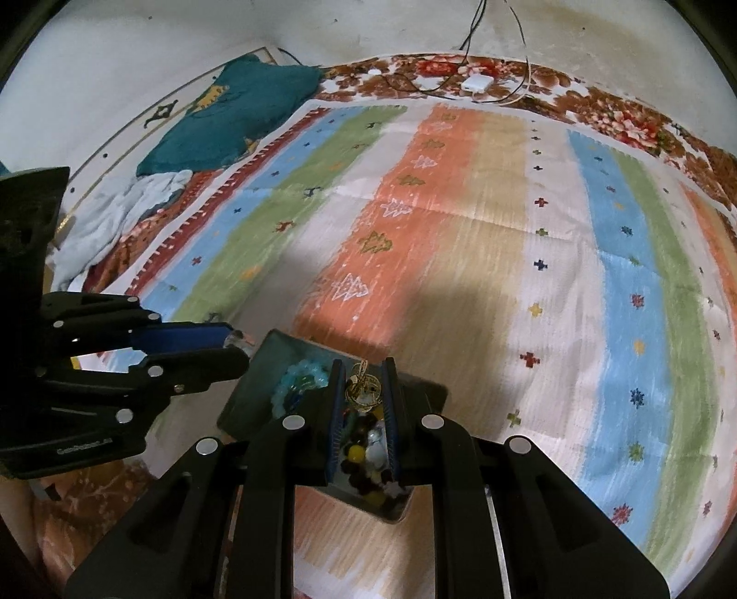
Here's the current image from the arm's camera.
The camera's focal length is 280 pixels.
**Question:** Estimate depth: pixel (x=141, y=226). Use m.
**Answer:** 0.478 meters

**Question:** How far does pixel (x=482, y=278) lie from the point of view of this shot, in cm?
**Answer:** 27.5 centimeters

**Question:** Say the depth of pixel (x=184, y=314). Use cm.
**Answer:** 32.1 centimeters

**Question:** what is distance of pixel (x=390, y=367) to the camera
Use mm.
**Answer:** 109 millimeters

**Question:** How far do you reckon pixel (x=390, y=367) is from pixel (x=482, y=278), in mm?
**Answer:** 205 millimeters

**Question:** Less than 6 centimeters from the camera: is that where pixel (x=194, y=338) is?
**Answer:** No

